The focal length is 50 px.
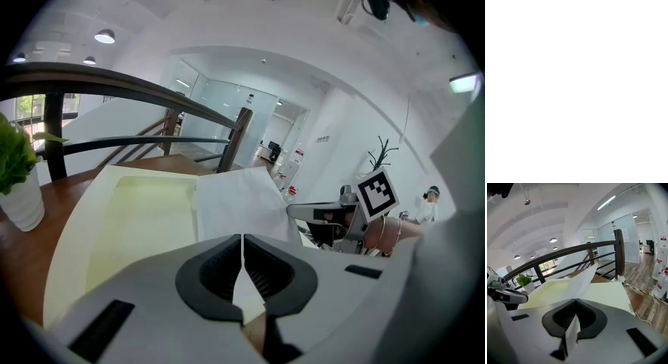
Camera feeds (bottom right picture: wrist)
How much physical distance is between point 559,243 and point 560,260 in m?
1.781

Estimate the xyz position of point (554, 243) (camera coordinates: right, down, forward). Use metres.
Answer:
(-2.292, -3.035, 4.742)

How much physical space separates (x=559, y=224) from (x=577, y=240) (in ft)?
6.723

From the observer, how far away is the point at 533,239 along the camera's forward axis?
3.187m

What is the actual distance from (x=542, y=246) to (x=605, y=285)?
617.5cm

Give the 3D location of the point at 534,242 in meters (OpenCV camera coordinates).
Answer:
(-3.814, -2.765, 3.626)

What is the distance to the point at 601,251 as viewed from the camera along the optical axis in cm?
354.3

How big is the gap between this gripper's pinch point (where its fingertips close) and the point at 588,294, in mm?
161

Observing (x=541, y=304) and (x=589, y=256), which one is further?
(x=589, y=256)

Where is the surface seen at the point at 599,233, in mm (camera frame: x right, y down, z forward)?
(1590, -2803, 3085)

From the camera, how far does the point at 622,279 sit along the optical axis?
3.757 feet

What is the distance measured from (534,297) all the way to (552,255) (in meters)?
0.451

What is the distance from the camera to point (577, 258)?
220.5 centimetres

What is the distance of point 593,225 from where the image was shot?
111.10 inches

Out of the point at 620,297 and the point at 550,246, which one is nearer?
the point at 620,297

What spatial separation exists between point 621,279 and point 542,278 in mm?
1673

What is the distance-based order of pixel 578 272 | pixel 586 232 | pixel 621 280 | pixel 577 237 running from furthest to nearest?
pixel 586 232, pixel 577 237, pixel 621 280, pixel 578 272

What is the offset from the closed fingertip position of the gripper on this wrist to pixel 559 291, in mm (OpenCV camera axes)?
(-106, 62, 216)

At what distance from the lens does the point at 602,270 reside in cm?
221.6

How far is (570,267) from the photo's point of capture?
2.232 ft

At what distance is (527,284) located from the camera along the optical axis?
335mm

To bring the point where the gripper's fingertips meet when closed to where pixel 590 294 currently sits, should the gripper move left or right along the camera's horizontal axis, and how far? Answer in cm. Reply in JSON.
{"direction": "right", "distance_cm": 7.7}

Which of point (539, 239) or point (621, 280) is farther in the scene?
point (539, 239)

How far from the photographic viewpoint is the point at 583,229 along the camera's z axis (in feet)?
9.130

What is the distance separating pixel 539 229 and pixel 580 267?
390.9 cm

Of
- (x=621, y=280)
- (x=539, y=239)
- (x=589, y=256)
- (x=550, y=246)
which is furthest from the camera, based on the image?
(x=550, y=246)

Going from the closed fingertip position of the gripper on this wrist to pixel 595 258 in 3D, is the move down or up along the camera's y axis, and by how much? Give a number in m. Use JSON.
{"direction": "up", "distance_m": 0.288}
